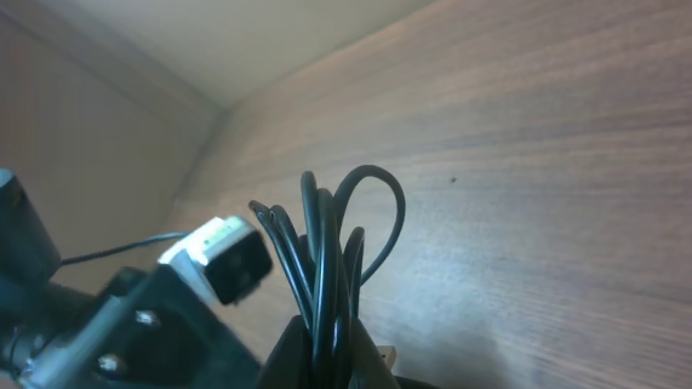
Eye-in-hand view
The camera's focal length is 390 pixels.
Input: Along the viewing direction, how far away is point (502,223) in cm? Reply in plain English.
Output: About 27.5 centimeters.
Input: Along the viewing direction, how far away is point (676,381) in cm? Reply in plain English.
Output: About 17.7 centimeters.
Input: Along the viewing direction, how far away is point (33,112) in cm? Reply in plain English.
Output: About 79.6 centimeters.
